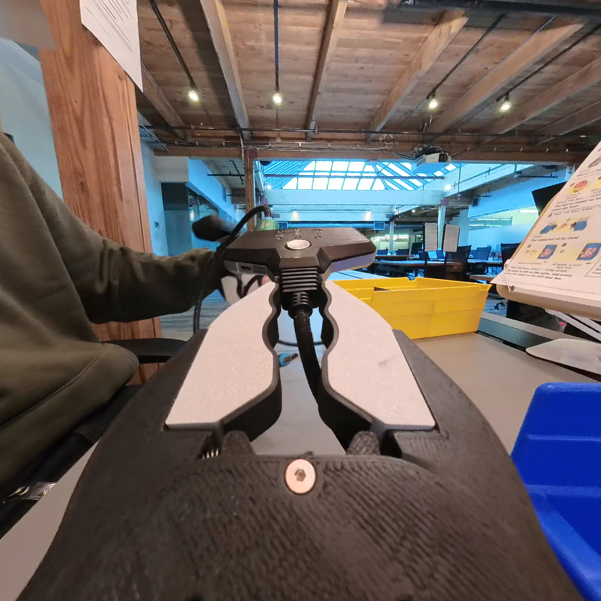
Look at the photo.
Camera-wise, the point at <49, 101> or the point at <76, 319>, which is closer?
the point at <76, 319>

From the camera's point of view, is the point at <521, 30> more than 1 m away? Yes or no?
yes

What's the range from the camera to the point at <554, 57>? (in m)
3.33 m

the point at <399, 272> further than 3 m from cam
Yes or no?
yes

